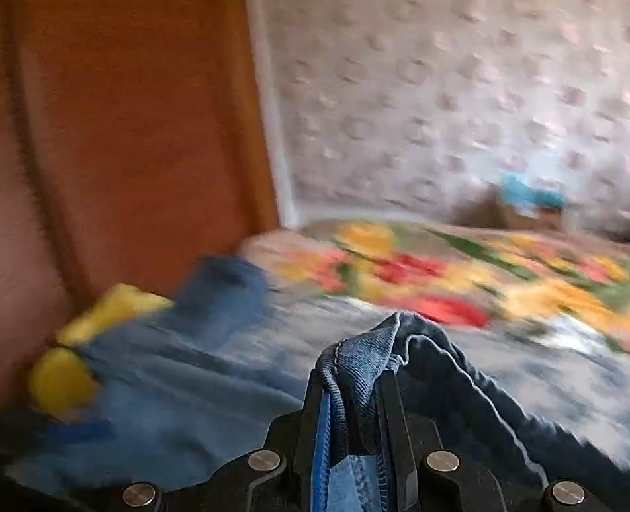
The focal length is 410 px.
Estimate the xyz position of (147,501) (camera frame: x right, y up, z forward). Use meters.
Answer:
(-0.032, -0.044, 0.062)

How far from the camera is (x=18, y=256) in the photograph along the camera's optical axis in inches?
30.06

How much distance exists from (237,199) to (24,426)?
123.4cm

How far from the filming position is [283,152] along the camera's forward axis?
7.729 ft

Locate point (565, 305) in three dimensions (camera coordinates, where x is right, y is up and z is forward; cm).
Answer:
(60.3, -11.3, 86.3)

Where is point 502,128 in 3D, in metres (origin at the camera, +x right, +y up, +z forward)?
(0.857, 0.610, 1.715)

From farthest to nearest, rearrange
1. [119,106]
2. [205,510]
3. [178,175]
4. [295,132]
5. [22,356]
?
[295,132], [178,175], [119,106], [22,356], [205,510]

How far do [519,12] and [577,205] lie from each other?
36.76 inches

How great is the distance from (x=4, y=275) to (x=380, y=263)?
0.999m

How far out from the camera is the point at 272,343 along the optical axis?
1.513ft

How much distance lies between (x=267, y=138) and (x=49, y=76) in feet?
5.508

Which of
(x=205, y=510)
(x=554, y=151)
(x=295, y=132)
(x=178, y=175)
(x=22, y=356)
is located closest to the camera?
(x=205, y=510)

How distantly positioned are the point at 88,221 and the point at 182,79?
0.512 meters

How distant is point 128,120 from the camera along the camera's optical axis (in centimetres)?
98.0

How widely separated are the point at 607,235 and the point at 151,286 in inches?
74.61

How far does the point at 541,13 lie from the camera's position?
1394 mm

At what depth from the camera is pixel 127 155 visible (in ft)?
3.263

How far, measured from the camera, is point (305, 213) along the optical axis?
8.074 feet

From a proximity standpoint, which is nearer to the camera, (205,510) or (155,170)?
(205,510)

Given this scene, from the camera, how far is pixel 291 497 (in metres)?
0.068

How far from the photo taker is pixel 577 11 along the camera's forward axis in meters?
1.300

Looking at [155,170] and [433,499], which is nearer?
[433,499]

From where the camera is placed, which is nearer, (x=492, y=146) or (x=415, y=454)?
(x=415, y=454)
